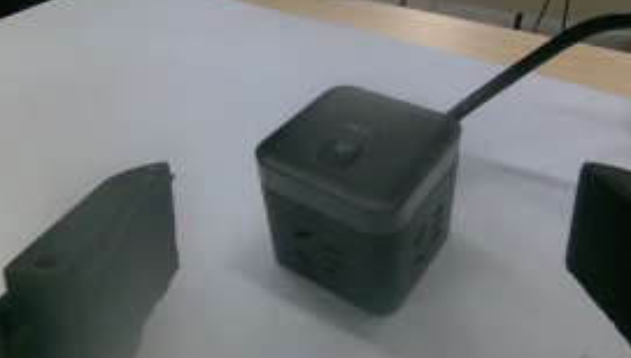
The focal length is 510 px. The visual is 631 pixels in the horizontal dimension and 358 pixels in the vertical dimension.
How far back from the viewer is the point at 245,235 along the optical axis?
227mm

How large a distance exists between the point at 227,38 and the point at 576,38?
25.7 cm

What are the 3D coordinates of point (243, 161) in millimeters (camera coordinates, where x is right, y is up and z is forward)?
(-38, 9, 268)

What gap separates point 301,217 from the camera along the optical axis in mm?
181

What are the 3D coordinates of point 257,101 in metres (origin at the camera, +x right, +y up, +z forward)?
(-0.036, 0.048, 0.311)

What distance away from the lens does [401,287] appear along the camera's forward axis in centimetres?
18.6

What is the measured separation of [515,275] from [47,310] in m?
0.177

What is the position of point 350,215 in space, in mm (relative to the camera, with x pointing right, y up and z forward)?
(11, -11, 163)

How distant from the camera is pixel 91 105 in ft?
1.065

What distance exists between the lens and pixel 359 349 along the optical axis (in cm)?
18.1

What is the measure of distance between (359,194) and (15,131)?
24.8 centimetres

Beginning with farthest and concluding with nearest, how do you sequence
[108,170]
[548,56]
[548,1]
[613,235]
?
[548,1] → [108,170] → [548,56] → [613,235]

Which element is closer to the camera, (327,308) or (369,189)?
(369,189)

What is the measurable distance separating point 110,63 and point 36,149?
0.102 m

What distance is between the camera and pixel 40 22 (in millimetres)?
440

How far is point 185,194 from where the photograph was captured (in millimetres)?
253

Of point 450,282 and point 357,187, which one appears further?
point 450,282

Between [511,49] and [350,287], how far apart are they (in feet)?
0.892

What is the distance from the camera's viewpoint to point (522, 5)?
51.60 inches

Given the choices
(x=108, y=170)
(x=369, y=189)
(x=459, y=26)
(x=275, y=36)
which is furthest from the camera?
(x=459, y=26)

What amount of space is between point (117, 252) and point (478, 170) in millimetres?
206

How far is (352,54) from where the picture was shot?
348mm

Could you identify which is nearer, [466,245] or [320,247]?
[320,247]
